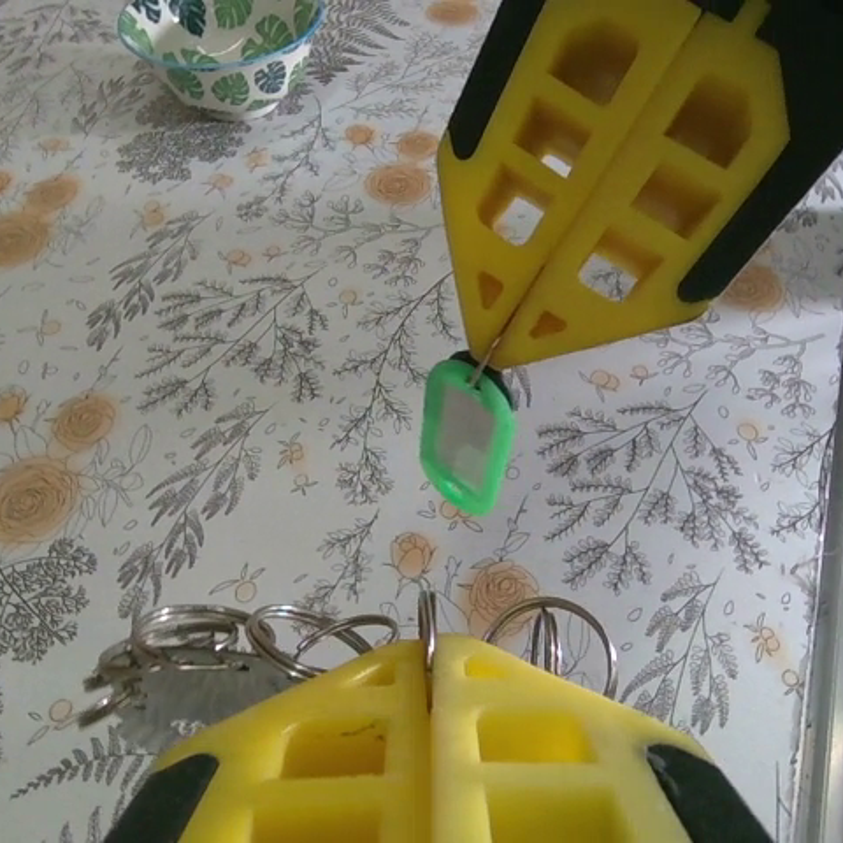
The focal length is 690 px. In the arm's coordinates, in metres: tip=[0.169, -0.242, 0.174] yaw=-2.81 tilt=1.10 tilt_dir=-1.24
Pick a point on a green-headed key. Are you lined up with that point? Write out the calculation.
Green-headed key: pixel (469, 439)
Where the gripper would land if lowered vertically: (430, 824)
Offset right in the picture ≈ 0.009 m
Offset up in the picture ≈ 0.053 m
Picture right, in the arm's axes = (cos(yaw), sin(yaw)) = (cos(-2.81), sin(-2.81)) = (-0.946, -0.326)
Picture up, in the arm's axes = (-sin(yaw), cos(yaw)) = (0.326, -0.946)
Move = offset right × picture right + offset up × picture up = 0.009 × (-0.946, -0.326) + 0.053 × (0.326, -0.946) = (0.009, -0.053) m
New position = tip + move = (0.169, -0.242) + (0.009, -0.053) = (0.178, -0.295) m
Distance to move = √(0.009² + (-0.053)²) = 0.054 m
Lined up (within 0.02 m)? 0.054 ≥ 0.02, so no
